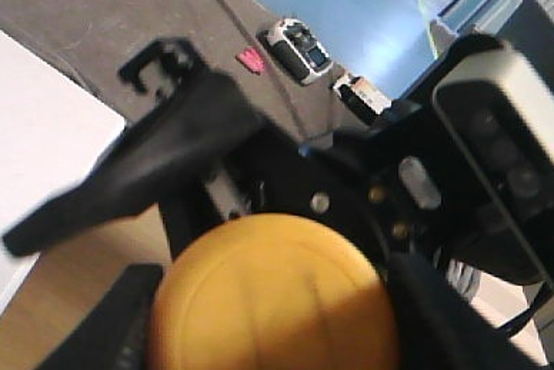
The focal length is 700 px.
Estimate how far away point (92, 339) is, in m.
0.09
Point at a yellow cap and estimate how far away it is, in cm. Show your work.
Position in the image: (273, 346)
Endpoints: (149, 345), (396, 345)
Size in pixels = 396 − 149 = 247 px
Real size ≈ 3.3 cm
Distance = focal length × real size ÷ size in pixels = 700 × 3.3 ÷ 247 = 9.4 cm
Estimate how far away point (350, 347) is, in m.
0.09
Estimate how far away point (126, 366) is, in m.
0.08
